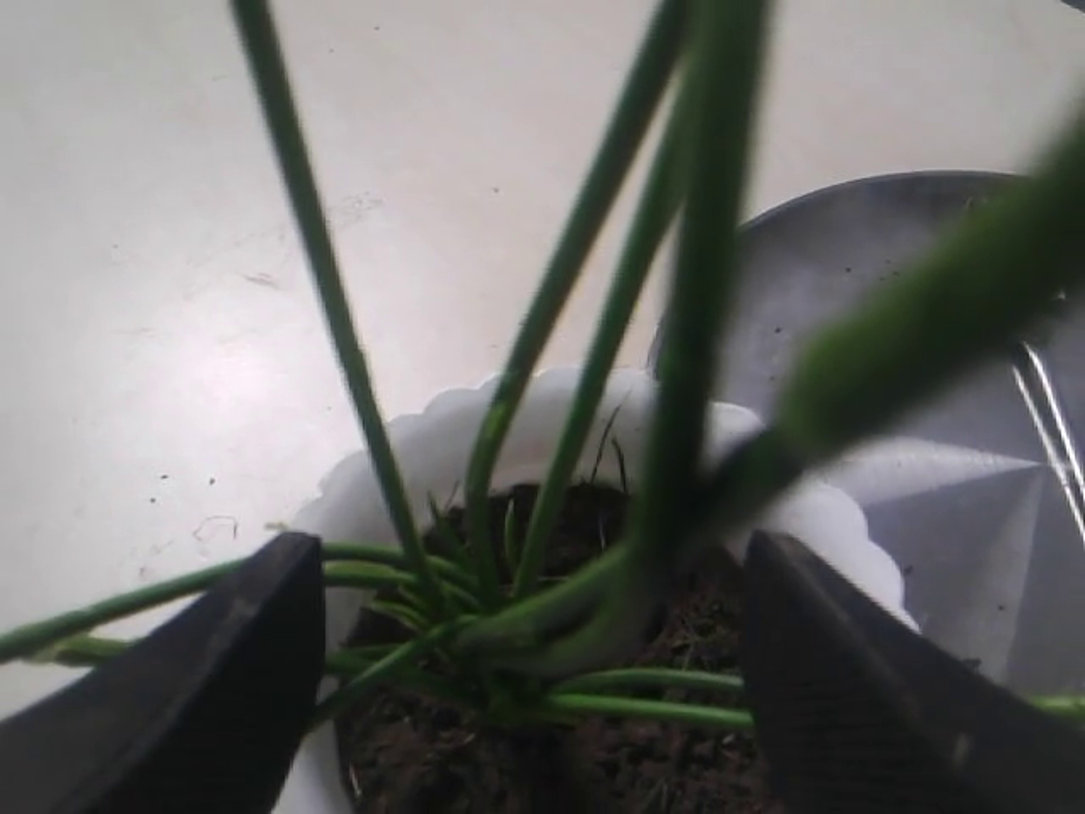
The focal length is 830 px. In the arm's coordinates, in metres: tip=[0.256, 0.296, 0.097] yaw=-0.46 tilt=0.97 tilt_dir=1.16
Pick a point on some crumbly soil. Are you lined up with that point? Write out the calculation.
Crumbly soil: pixel (678, 730)
Spot straight below the gripper: (549, 695)
Error right in the picture: about 0.026 m
Error up in the picture: about -0.005 m
Picture right, in the arm's axes = (cos(yaw), sin(yaw)) = (cos(-0.46), sin(-0.46)) = (0.896, -0.444)
Picture up, in the arm's axes = (-sin(yaw), cos(yaw)) = (0.444, 0.896)
Move = error right * picture right + error up * picture up = 0.026 * (0.896, -0.444) + (-0.005) * (0.444, 0.896) = (0.021, -0.016) m
Target = tip + move = (0.256, 0.296) + (0.021, -0.016) = (0.277, 0.280) m
Distance to move = sqrt(0.021^2 + (-0.016)^2) = 0.026 m
Lined up (within 0.02 m)? 0.026 >= 0.02, so no
